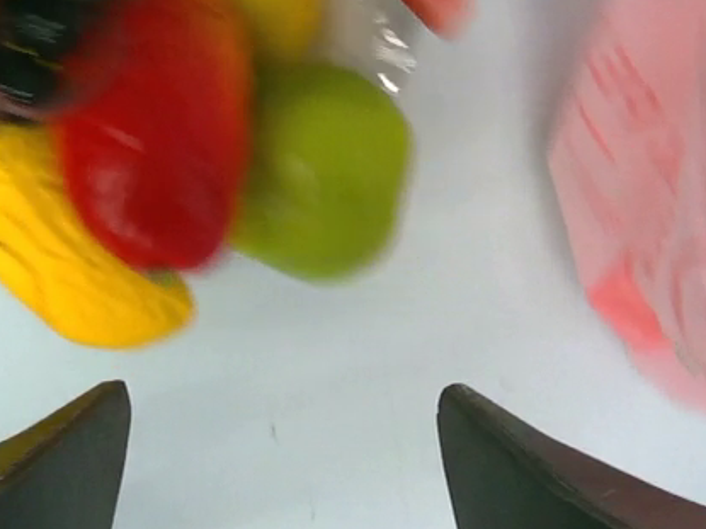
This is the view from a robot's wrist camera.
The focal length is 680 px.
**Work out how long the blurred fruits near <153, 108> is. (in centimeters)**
7.9 centimeters

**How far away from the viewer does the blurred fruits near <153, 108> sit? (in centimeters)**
18.2 centimeters

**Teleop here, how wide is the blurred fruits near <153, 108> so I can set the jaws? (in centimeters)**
4.7 centimeters

